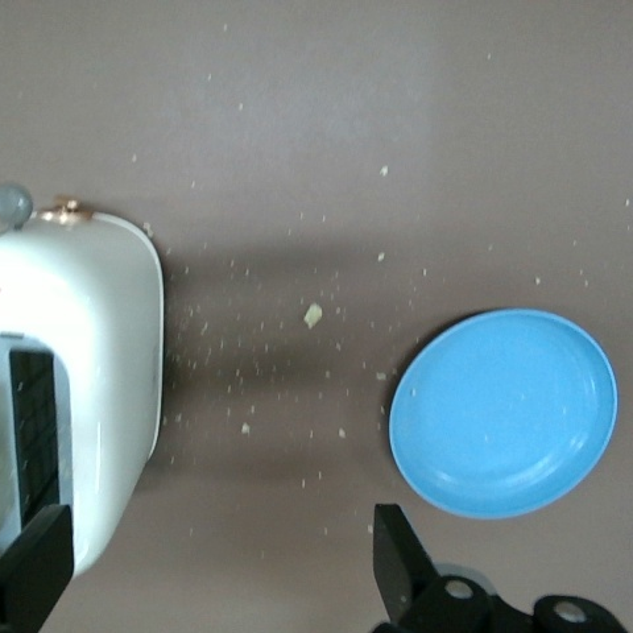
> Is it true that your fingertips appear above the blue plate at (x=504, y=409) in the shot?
no
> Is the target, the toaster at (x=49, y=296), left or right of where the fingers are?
left
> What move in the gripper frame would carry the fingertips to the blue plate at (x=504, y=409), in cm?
23.3cm right, then 4.3cm down, then 29.4cm forward
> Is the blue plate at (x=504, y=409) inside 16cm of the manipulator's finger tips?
no
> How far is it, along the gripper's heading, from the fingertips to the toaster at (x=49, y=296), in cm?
11.4cm
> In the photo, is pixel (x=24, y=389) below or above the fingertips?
above
